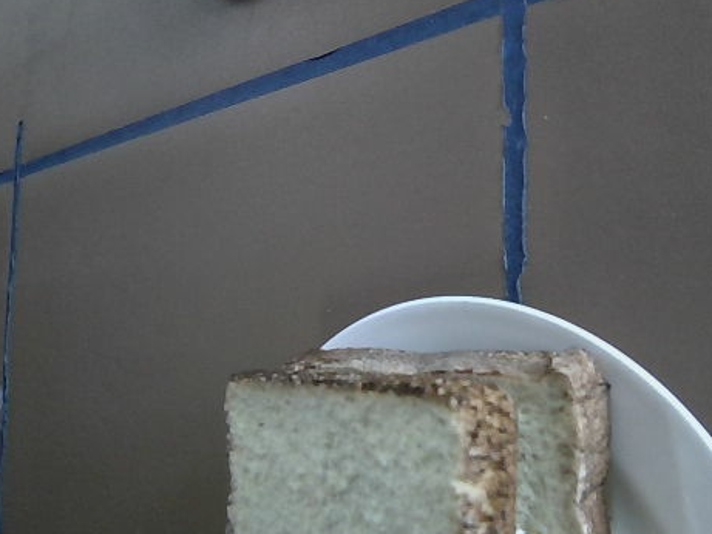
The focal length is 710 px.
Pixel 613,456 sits 20 centimetres from the camera.
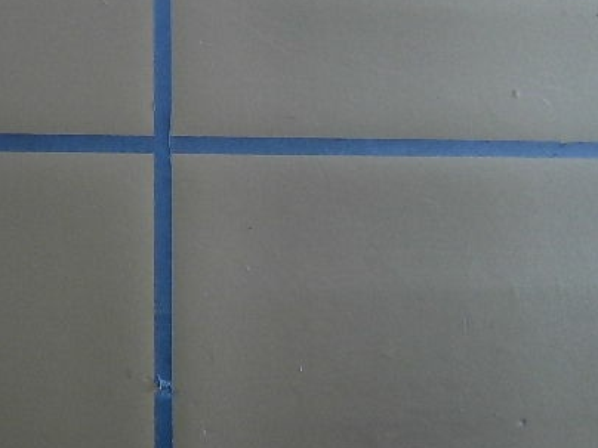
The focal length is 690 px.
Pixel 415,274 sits 40 centimetres from the camera.
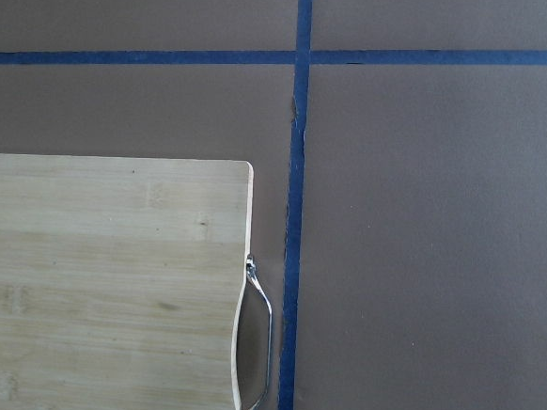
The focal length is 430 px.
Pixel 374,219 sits 29 centimetres from the camera.
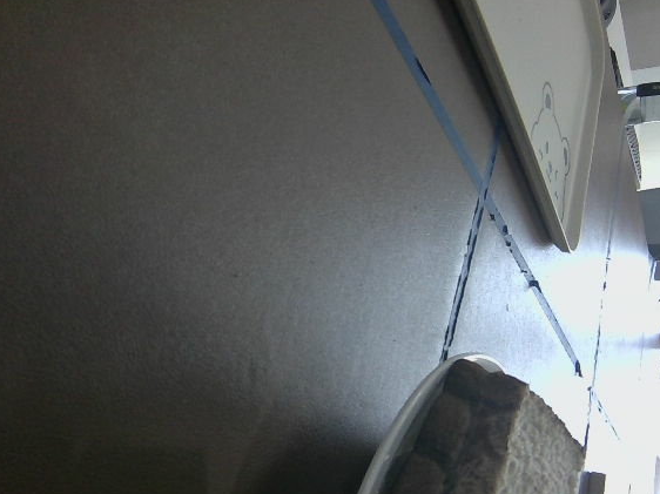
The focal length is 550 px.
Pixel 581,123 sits 54 centimetres from the camera.
